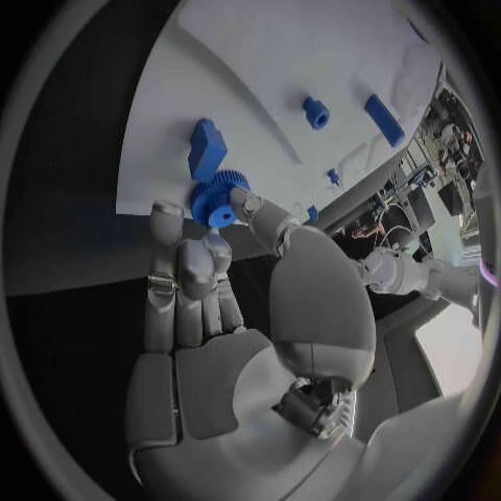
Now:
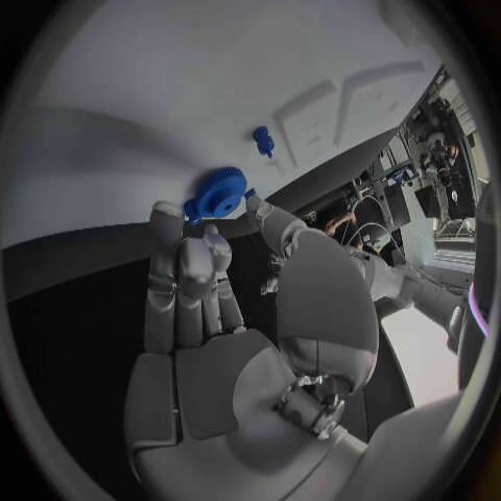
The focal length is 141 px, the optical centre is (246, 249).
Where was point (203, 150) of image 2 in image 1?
[305, 181]
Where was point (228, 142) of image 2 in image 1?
[316, 177]
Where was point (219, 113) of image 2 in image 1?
[320, 164]
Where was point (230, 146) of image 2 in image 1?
[316, 179]
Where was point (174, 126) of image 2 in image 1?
[302, 168]
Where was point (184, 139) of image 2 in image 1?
[302, 174]
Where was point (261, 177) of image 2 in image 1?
[321, 197]
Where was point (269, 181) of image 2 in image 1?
[324, 199]
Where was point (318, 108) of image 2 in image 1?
[359, 156]
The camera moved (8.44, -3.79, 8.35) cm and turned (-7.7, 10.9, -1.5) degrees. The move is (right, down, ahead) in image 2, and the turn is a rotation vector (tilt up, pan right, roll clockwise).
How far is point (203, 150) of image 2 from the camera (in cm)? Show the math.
In image 1: (305, 181)
Lens distortion: too large to triangulate
Depth ≈ 9.6 cm
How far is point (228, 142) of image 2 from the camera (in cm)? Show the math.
In image 1: (316, 177)
Lens distortion: too large to triangulate
Depth ≈ 10.0 cm
